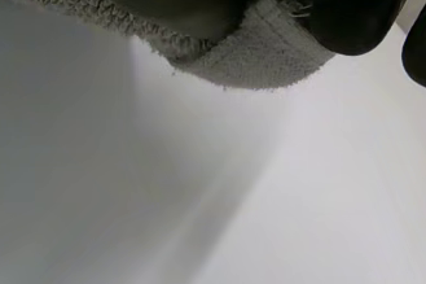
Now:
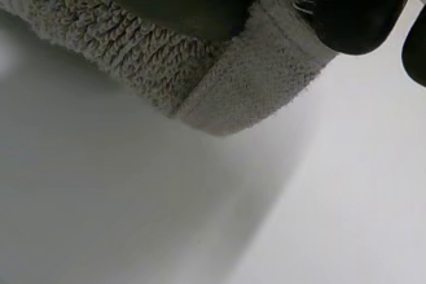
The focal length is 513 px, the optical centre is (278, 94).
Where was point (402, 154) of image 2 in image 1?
[326, 153]
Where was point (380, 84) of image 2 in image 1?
[313, 83]
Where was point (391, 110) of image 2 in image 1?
[322, 109]
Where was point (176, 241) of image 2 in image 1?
[70, 241]
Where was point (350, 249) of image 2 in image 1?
[256, 246]
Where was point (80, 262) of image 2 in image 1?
out of view
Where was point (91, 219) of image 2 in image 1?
out of view
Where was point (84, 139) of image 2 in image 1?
out of view
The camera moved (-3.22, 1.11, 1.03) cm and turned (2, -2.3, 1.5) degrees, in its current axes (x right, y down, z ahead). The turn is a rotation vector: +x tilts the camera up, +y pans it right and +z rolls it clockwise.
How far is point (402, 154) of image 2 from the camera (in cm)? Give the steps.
In image 1: (326, 153)
Lens distortion: small
Without the rotation = (326, 153) rotated by (-2, 2.3, -1.5) degrees = (349, 170)
Shift in x = 349 − 402 = -53 px
Pixels from centre = 349 − 278 = 71 px
Depth = (focal length × move right − pixels from centre × move ahead) / shift = (513 × (-3.22) − 71 × 1.03) / (-53) = (-1651.86 − 73.13) / (-53) = -1724.99 / (-53) = 32.5 cm
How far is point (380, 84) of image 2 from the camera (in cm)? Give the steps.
In image 1: (313, 83)
Lens distortion: small
Without the rotation = (313, 83) rotated by (-2, 2.3, -1.5) degrees = (334, 100)
Shift in x = 334 − 380 = -46 px
Pixels from centre = 334 − 278 = 56 px
Depth = (focal length × move right − pixels from centre × move ahead) / shift = (513 × (-3.22) − 56 × 1.03) / (-46) = (-1651.86 − 57.68) / (-46) = -1709.54 / (-46) = 37.2 cm
